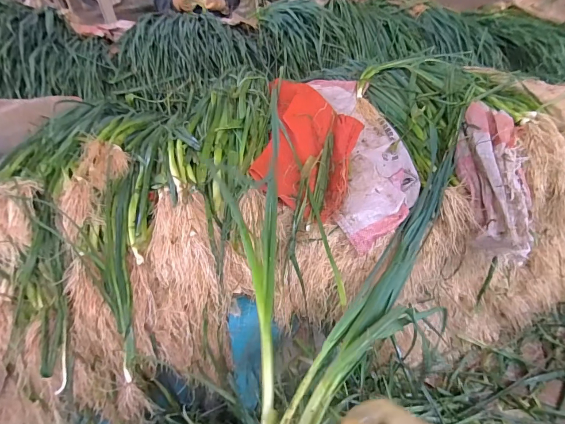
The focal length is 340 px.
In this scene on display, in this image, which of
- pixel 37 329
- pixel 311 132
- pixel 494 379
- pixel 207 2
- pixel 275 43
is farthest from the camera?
pixel 207 2

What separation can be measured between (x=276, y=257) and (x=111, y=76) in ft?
4.099

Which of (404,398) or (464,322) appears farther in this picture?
(464,322)

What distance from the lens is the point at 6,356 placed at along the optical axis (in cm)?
56.0

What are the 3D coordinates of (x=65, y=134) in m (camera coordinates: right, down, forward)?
(-0.515, -0.185, 0.852)

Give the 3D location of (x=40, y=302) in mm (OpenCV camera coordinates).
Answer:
(-390, 147, 581)

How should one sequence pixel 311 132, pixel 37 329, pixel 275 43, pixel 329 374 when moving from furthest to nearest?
pixel 275 43
pixel 311 132
pixel 37 329
pixel 329 374

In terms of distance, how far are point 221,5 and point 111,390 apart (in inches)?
90.47

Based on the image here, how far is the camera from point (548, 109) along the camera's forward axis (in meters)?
0.798

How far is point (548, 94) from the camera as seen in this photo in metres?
0.806

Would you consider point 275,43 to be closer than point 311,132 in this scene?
No

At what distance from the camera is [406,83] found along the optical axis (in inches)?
33.85

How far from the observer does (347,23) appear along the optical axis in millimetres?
1522

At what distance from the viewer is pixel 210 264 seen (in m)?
0.571

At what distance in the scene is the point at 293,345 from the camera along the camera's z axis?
690 millimetres

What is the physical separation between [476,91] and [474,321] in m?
0.595

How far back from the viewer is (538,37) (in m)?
1.596

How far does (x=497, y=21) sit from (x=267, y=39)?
3.838ft

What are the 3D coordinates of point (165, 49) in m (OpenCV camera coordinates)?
(-0.477, -0.667, 1.442)

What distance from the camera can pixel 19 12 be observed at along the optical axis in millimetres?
1448

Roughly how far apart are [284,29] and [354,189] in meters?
1.168

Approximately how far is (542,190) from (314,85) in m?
0.597

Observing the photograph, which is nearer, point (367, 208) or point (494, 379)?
point (367, 208)
